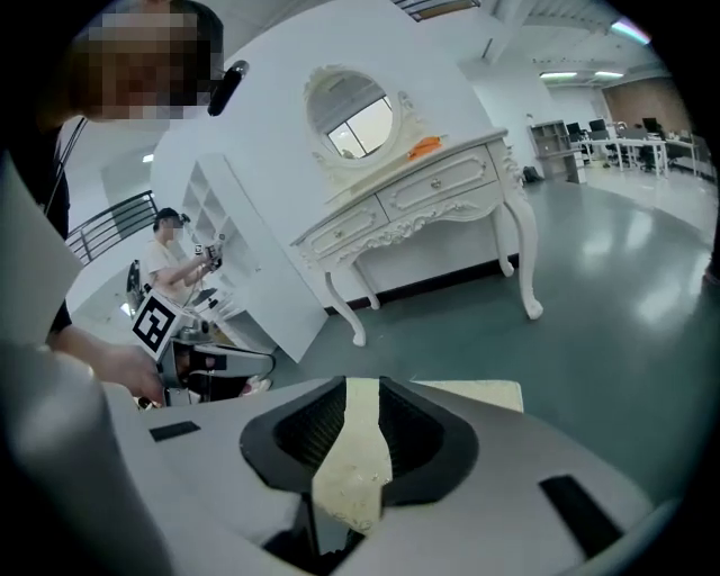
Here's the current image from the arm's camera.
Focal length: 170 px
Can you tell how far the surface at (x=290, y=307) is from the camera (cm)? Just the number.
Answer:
138.4
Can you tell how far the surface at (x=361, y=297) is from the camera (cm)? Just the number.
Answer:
144.7
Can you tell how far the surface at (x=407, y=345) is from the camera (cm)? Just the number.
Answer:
90.0
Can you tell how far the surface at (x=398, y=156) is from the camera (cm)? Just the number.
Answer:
67.0
